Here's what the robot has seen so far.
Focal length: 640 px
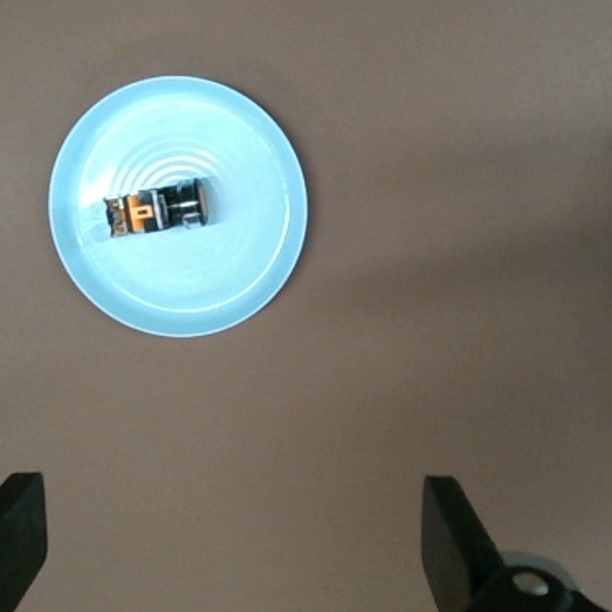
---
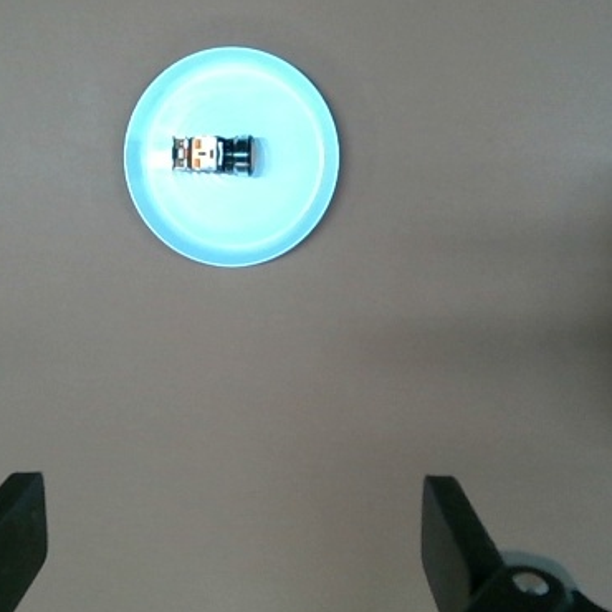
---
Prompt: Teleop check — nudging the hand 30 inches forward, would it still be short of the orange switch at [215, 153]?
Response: No

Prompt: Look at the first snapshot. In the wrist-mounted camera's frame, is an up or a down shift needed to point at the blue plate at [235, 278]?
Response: The gripper should go up.

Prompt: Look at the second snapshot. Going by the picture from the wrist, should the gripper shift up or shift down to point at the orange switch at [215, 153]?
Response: Nudge it up.

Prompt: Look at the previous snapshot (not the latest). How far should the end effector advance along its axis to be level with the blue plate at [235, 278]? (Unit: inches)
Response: Something like 12.3 inches.

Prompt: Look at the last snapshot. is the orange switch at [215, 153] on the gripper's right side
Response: No

